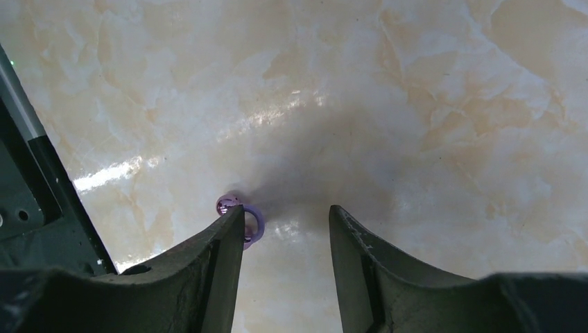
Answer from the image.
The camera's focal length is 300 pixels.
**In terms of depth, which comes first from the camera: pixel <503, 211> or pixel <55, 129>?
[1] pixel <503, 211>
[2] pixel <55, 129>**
1

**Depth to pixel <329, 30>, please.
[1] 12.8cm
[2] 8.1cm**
1

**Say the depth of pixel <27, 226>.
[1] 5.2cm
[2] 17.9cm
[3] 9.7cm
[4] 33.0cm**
2

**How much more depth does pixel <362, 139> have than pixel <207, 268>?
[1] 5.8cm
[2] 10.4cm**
1

